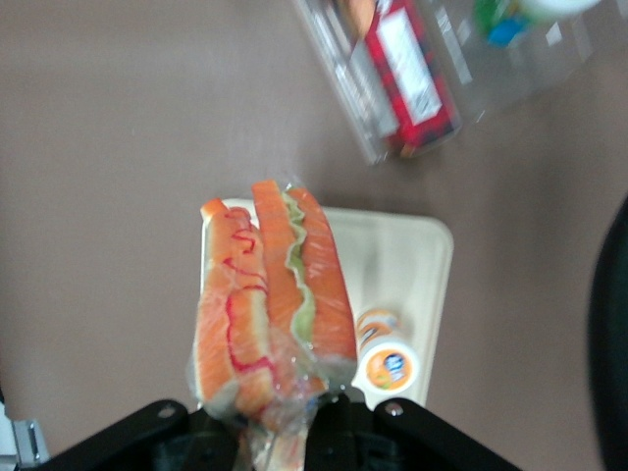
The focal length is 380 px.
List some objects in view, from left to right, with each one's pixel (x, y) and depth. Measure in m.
- small white bottle: [389, 366]; 0.350 m
- red plaid box: [396, 42]; 0.265 m
- white plastic tray: [399, 264]; 0.413 m
- clear plastic bin: [481, 78]; 0.362 m

